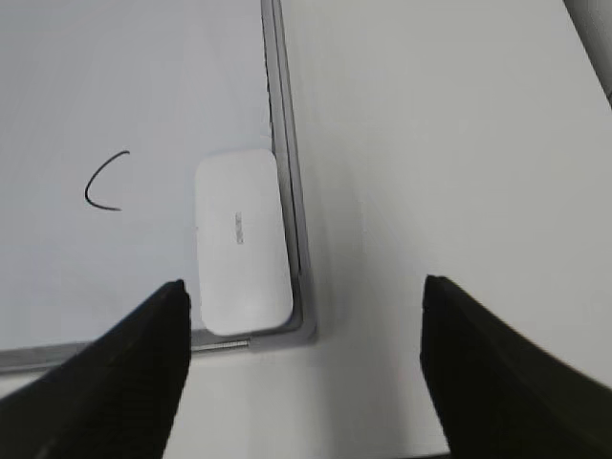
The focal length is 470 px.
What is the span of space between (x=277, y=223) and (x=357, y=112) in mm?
133

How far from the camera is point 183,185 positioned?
1.225 ft

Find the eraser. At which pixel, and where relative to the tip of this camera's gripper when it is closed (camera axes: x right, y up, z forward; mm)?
(241, 239), offset (-45, 6, 206)

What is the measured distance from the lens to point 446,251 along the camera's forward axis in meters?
0.347

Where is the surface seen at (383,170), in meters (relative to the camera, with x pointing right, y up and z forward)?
(0.061, 0.033, 0.377)

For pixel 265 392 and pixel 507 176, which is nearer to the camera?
pixel 265 392

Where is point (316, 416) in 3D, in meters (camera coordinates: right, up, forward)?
(0.006, -0.134, 0.309)

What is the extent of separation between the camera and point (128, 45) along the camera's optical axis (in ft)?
1.431

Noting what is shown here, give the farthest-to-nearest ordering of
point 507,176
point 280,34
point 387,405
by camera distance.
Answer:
point 280,34
point 507,176
point 387,405

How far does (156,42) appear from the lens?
436 mm

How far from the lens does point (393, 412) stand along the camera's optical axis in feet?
1.008

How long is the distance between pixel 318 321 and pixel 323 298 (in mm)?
17

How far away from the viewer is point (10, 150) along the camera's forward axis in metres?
0.397

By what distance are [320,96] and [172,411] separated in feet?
1.108

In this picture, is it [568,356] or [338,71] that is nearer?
[568,356]

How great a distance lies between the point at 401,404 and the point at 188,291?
0.541ft

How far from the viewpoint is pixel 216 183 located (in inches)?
13.69

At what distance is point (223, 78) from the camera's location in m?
0.412
